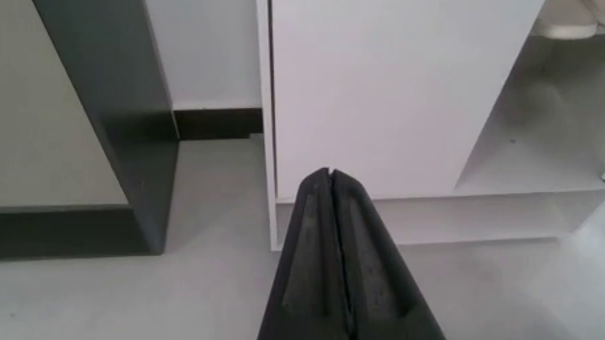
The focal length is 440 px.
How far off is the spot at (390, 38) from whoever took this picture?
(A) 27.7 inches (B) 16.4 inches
(B)

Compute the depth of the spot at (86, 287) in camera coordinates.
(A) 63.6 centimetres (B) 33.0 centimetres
(A)

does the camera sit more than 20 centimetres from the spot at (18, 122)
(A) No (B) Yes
(B)

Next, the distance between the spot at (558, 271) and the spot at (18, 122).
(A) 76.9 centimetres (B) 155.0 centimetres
(A)

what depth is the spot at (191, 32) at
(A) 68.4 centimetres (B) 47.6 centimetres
(A)

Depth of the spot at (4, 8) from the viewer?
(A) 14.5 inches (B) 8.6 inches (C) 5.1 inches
(A)

